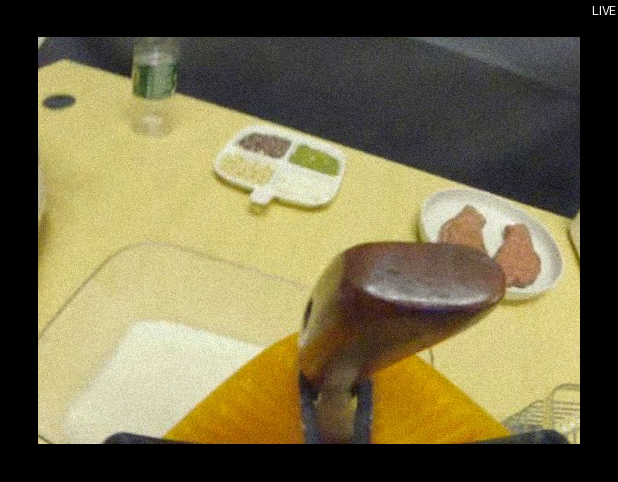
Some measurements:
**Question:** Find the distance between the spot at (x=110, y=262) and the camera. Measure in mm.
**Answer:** 363 mm.

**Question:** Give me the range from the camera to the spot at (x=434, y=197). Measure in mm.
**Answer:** 537 mm.

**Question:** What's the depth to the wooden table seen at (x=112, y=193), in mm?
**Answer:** 439 mm.

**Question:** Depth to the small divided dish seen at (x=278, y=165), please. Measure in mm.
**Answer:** 541 mm.

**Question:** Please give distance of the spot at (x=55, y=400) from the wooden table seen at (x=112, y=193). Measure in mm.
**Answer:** 277 mm.

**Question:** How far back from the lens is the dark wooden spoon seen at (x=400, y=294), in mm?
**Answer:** 68 mm.

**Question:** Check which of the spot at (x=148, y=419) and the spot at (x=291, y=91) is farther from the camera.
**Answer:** The spot at (x=291, y=91).

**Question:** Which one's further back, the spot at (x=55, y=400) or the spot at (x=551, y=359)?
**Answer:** The spot at (x=551, y=359).

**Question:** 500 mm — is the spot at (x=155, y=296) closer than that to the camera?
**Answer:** Yes.

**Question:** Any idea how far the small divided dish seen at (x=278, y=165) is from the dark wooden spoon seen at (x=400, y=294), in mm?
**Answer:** 492 mm.

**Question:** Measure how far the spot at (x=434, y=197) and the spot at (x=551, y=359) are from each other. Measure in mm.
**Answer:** 281 mm.

